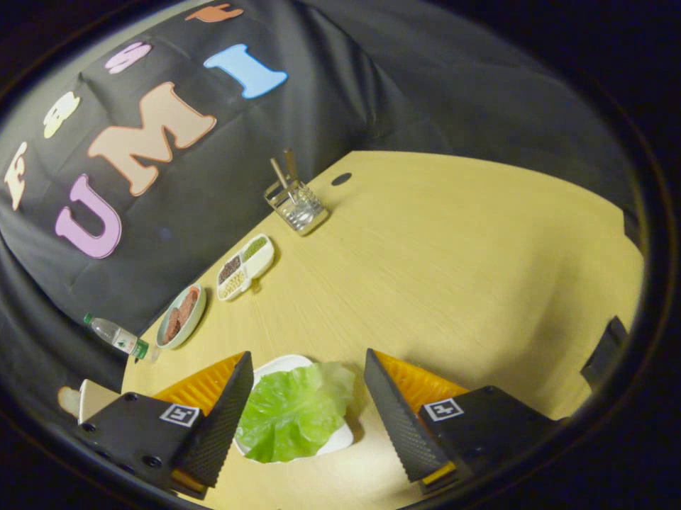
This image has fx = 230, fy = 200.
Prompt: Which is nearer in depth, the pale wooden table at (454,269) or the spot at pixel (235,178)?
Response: pale wooden table at (454,269)

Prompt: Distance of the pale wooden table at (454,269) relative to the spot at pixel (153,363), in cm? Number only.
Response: 67.6

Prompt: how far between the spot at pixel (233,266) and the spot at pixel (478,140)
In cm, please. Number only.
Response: 86.0

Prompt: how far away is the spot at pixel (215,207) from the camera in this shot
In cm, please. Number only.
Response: 66.6

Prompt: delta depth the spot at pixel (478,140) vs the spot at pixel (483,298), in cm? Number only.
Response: 41.1

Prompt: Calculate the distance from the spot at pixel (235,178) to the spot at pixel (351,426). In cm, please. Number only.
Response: 76.4

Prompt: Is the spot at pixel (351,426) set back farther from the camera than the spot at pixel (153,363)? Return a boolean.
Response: false

